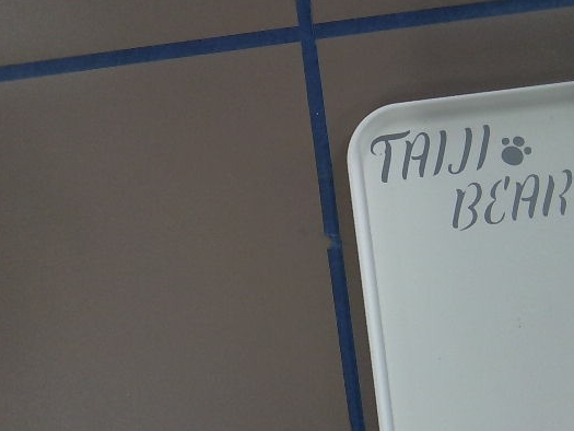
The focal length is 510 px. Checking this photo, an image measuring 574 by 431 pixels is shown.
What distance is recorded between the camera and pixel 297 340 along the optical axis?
342 millimetres

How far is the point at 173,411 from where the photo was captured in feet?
1.133

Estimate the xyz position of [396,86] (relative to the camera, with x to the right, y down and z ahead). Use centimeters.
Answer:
(7.1, -8.4, 33.3)

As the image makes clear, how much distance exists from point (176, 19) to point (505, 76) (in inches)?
8.53

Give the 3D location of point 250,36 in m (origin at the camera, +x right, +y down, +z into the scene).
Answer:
(-0.023, -0.116, 0.332)

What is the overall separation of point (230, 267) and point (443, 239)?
143 millimetres

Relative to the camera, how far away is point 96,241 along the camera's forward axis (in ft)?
1.116

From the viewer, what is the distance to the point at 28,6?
332mm

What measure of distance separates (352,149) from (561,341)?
19.2cm

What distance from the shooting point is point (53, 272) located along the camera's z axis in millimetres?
341

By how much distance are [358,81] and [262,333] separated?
0.178 m

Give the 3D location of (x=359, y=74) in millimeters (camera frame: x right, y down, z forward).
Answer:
(47, -91, 333)

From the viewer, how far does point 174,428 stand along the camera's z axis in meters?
0.346

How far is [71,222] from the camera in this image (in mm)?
340

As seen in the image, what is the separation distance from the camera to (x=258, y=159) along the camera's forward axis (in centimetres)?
33.6

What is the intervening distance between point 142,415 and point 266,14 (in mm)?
280

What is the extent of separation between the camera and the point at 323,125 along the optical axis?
1.098 feet

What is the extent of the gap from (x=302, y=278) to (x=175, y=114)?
0.449 feet
